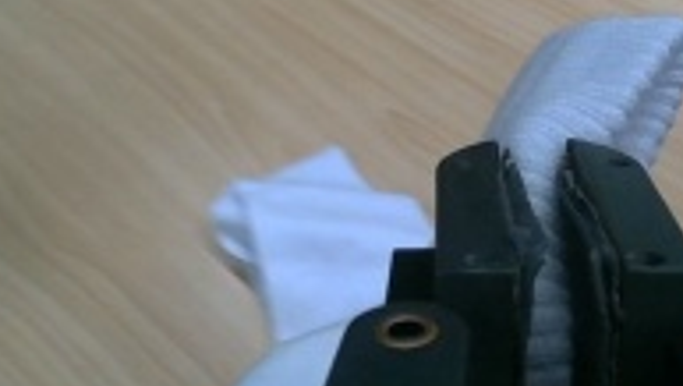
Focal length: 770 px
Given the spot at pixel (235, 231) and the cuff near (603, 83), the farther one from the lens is the spot at pixel (235, 231).
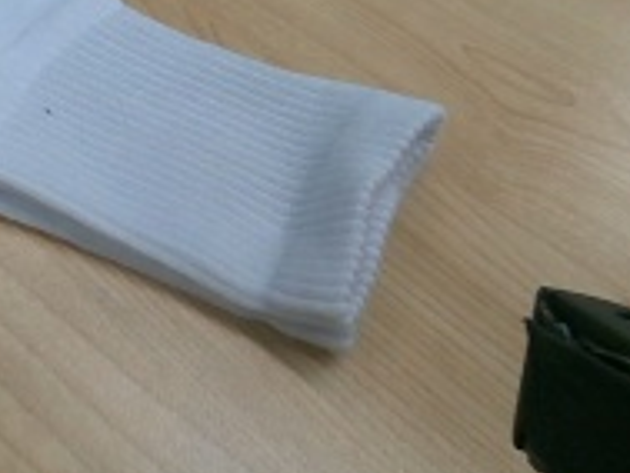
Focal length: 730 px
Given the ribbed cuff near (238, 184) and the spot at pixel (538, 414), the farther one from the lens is the ribbed cuff near (238, 184).
